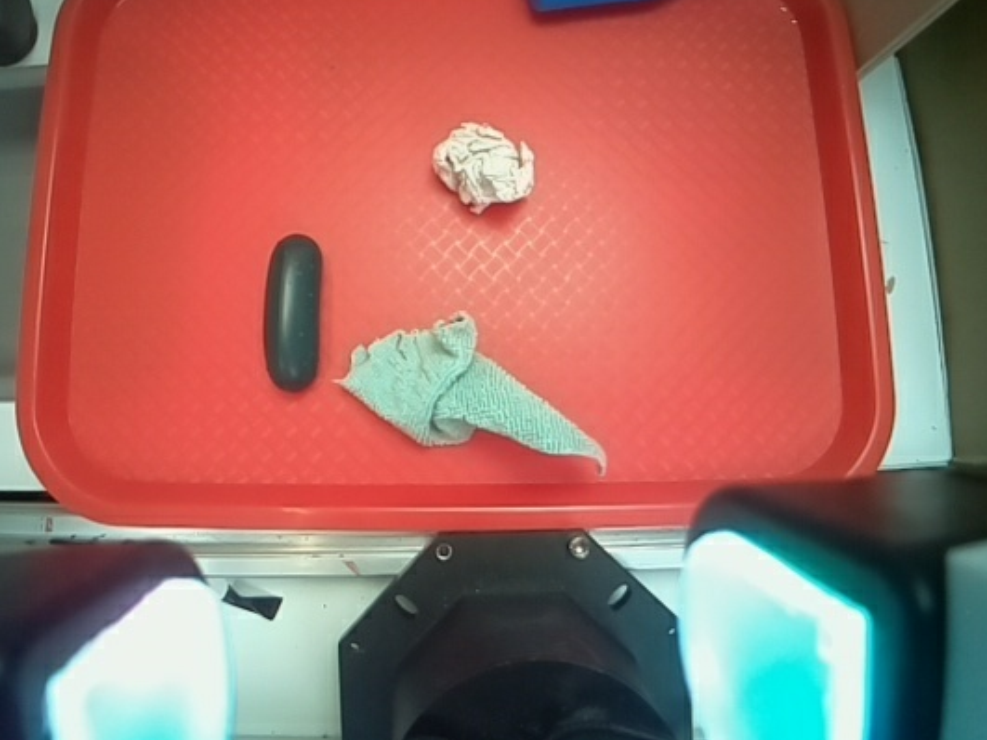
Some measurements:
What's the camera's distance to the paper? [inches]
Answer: 11.3 inches
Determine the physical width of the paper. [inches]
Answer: 1.8 inches
